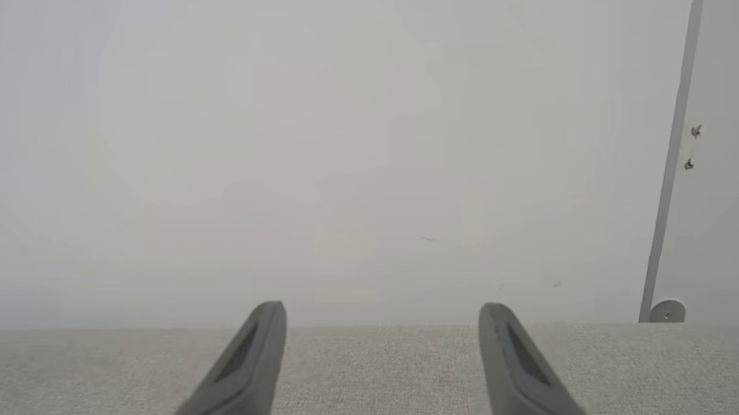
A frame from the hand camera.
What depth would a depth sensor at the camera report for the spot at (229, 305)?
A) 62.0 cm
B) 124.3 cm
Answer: A
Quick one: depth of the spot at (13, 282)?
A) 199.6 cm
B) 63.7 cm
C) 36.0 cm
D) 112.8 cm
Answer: B
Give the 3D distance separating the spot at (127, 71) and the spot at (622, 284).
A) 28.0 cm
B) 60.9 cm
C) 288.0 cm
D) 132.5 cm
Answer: B
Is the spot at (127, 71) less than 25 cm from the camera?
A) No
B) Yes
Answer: A
